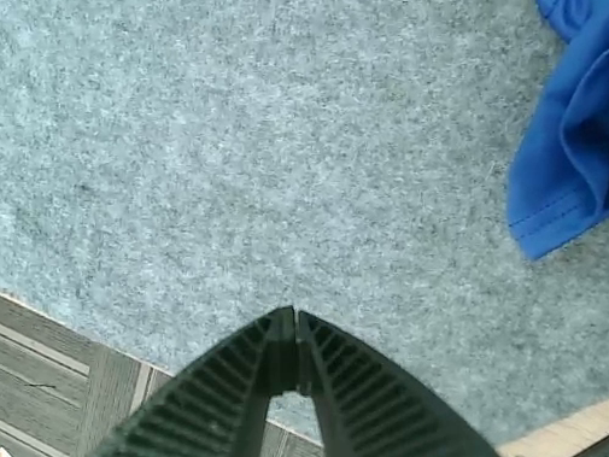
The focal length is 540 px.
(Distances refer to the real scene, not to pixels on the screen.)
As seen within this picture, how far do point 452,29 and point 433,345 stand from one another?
13.2 centimetres

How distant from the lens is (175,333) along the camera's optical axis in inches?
10.97

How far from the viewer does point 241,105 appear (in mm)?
246

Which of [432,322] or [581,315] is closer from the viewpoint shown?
[581,315]

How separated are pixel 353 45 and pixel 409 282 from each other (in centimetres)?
10.3

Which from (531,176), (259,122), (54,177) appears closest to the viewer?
(531,176)

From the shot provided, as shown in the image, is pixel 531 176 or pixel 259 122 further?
pixel 259 122

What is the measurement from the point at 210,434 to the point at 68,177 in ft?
0.745

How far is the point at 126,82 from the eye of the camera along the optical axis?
10.33 inches

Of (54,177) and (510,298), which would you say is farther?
(54,177)

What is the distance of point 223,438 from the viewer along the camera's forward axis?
8.9cm

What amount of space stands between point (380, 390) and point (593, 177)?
0.424ft

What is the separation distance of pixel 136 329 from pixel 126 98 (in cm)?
11.6

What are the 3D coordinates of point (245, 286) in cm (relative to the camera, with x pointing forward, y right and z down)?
(26.2, -2.8, 2.8)

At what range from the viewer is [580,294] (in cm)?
21.3

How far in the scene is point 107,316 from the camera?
0.290 metres

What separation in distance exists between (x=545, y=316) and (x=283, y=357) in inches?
5.72

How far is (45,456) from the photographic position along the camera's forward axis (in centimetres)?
117.5

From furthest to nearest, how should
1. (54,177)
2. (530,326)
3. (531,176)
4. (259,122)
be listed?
(54,177) > (259,122) > (530,326) > (531,176)

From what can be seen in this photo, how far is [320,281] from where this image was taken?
24.9cm

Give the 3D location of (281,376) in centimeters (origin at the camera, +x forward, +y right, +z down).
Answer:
(11.8, -0.5, 3.2)

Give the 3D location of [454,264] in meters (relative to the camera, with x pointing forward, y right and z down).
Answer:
(0.228, 0.063, 0.015)

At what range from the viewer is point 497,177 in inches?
8.54
